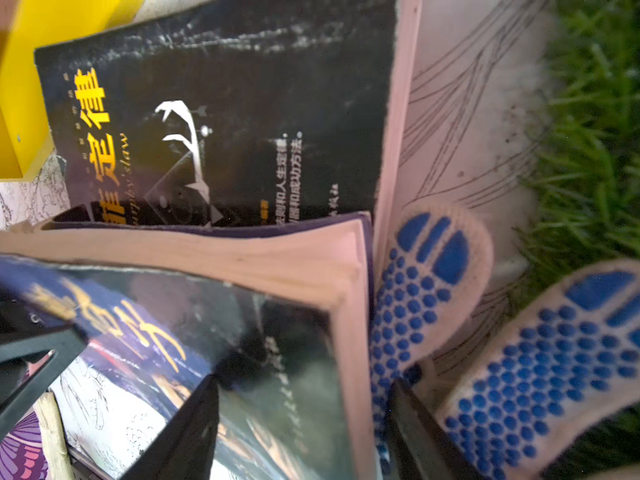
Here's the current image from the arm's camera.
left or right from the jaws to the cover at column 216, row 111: left
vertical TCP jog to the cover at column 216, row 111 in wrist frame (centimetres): up: 8
